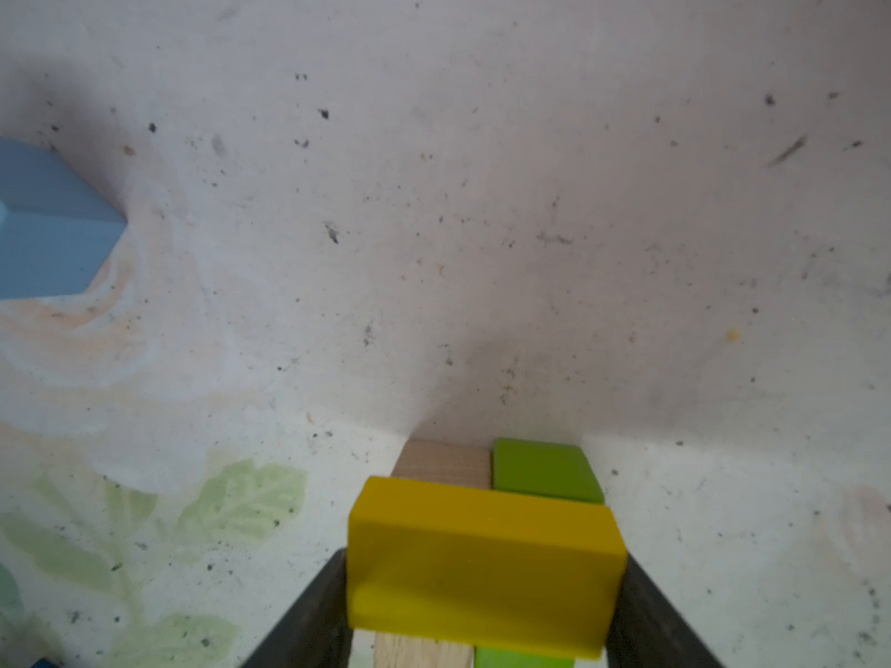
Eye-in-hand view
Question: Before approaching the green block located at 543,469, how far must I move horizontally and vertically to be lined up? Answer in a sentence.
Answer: To aim the arm at the green block located at 543,469, jog it 2.0 cm right and 0.8 cm up.

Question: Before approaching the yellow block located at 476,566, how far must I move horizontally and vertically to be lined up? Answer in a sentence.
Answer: To aim the arm at the yellow block located at 476,566, jog it 0.0 cm right and 1.1 cm up.

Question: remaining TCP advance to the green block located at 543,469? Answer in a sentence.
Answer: The remaining forward travel before the fingers are even with the green block located at 543,469 is 2.3 cm.

